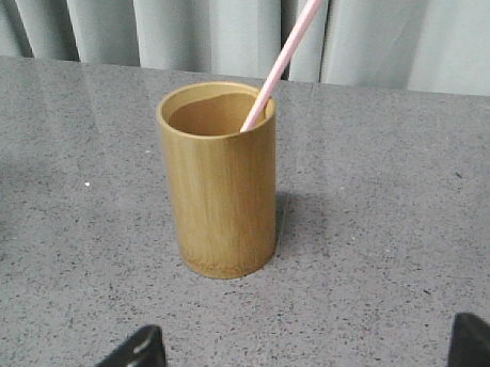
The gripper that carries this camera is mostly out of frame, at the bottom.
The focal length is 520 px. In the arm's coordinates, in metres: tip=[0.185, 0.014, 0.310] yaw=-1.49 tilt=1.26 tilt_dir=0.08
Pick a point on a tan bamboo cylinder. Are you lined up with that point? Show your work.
Tan bamboo cylinder: at (220, 168)
Where the gripper would land if it went straight down: below the picture
Gap right in the picture ≈ -0.060 m
Gap up in the picture ≈ 0.215 m
Picture right, in the arm's axes = (cos(yaw), sin(yaw)) = (cos(-1.49), sin(-1.49)) = (0.081, -0.997)
Picture up, in the arm's axes = (-sin(yaw), cos(yaw)) = (0.997, 0.081)
Move = gap right × picture right + gap up × picture up = -0.060 × (0.081, -0.997) + 0.215 × (0.997, 0.081) = (0.209, 0.077) m
New position = tip + move = (0.185, 0.014) + (0.209, 0.077) = (0.394, 0.091) m
Length of the move = √(0.209² + 0.077²) = 0.223 m
Lined up (within 0.02 m)? 0.223 ≥ 0.02, so no
